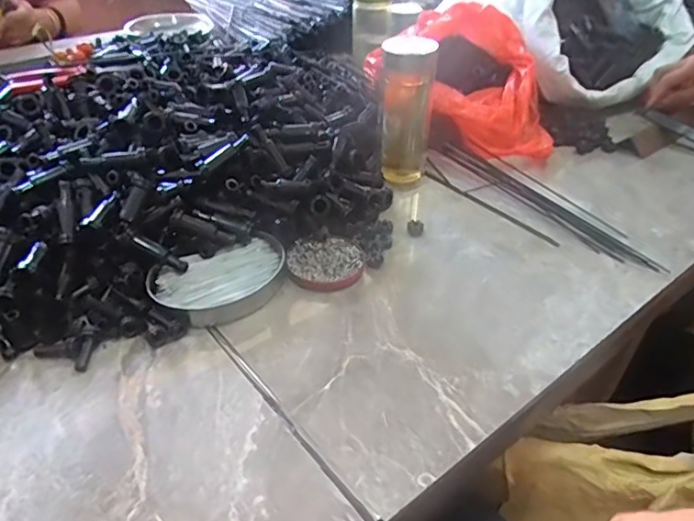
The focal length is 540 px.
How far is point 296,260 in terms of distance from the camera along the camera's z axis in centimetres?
55.8

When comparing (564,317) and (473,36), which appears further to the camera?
(473,36)

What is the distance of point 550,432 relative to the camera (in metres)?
0.586

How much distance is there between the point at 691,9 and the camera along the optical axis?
0.925m

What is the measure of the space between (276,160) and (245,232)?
0.344ft

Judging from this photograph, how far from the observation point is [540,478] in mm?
533

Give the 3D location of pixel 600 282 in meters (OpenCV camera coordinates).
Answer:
(0.262, 0.022, 0.555)

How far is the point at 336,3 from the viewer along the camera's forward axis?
1.085m

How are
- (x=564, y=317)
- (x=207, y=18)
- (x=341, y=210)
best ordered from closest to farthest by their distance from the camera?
(x=564, y=317), (x=341, y=210), (x=207, y=18)

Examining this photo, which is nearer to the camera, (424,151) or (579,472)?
(579,472)

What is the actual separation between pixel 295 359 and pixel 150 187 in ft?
0.746

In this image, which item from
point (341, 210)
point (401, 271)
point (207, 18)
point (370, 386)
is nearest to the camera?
point (370, 386)

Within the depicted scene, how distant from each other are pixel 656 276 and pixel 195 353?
0.464 meters

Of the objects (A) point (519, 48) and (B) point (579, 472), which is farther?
(A) point (519, 48)

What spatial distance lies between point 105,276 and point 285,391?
215mm

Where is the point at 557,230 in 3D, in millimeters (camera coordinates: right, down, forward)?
(241, -34, 615)

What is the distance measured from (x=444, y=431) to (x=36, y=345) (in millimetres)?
352

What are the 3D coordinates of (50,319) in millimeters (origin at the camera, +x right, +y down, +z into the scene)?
(-262, 52, 475)

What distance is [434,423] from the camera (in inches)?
16.44

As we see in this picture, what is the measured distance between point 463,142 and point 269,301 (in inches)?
14.87

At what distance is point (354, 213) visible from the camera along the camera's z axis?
62.7 cm

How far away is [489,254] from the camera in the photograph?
1.941 ft

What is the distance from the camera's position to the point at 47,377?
0.445m
